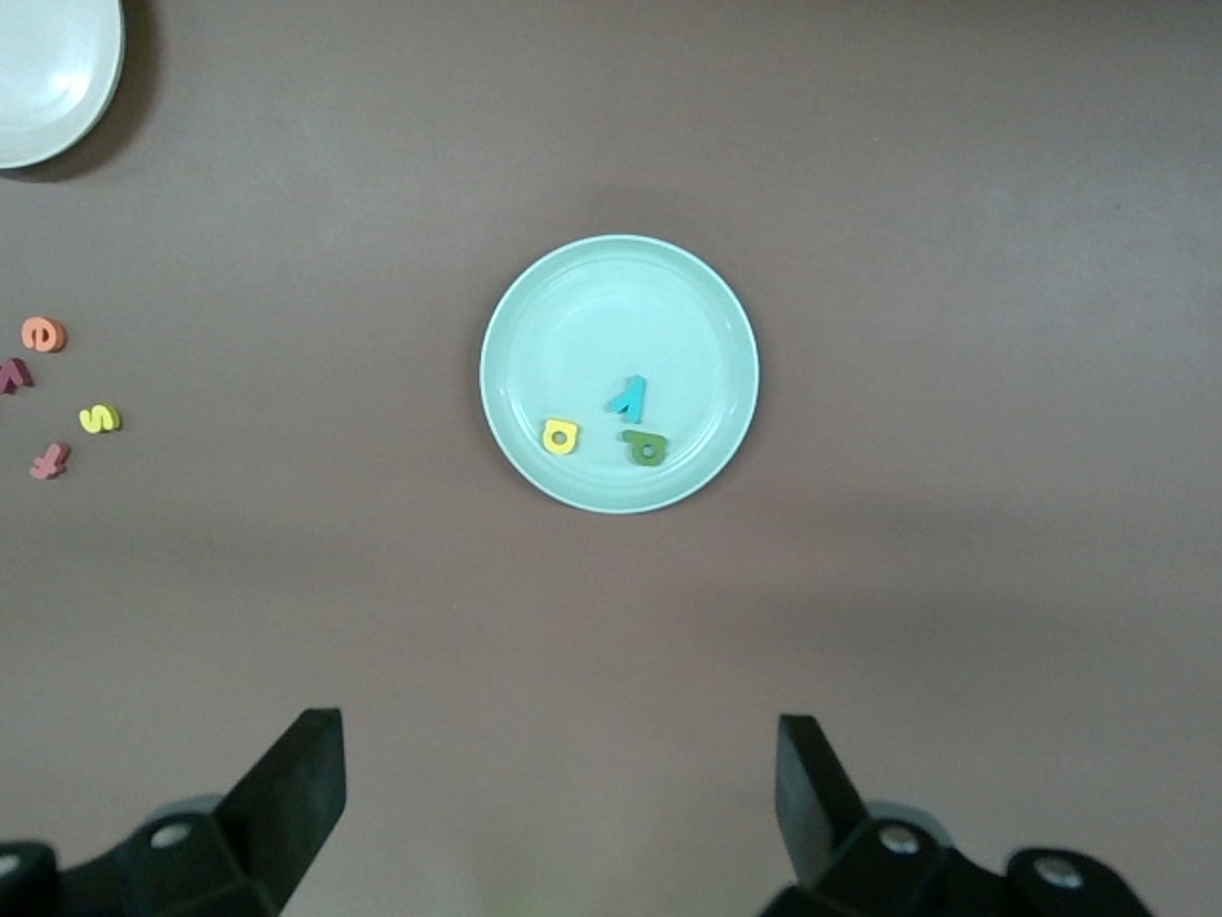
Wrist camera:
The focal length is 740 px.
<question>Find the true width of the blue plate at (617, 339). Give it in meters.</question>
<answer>about 0.199 meters</answer>
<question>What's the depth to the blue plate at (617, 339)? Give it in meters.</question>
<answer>about 0.542 meters</answer>
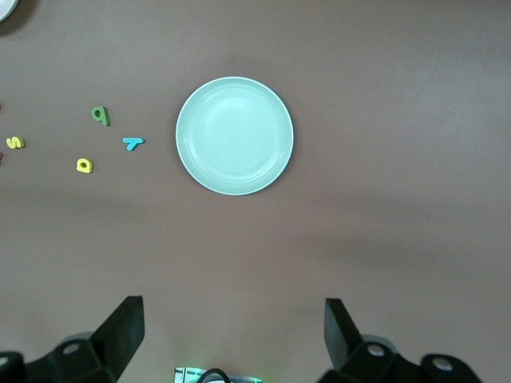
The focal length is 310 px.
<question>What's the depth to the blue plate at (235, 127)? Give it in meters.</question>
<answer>about 0.537 meters</answer>
